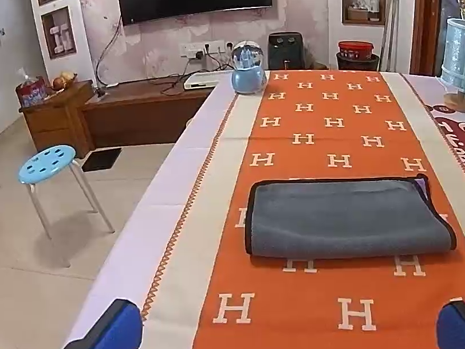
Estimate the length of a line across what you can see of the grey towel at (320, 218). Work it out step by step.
Real size ≈ 29.3 cm
Edges: (245, 222), (438, 214)
Size in the image = √((438 − 245)² + (222 − 214)²) = 193 px
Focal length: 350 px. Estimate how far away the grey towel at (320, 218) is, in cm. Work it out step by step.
Distance from the camera = focal length × real size / size in the image = 350 × 29.3 / 193 = 53.1 cm
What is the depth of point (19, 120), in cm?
297.8
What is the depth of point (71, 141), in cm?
224.3
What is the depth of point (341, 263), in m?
0.472
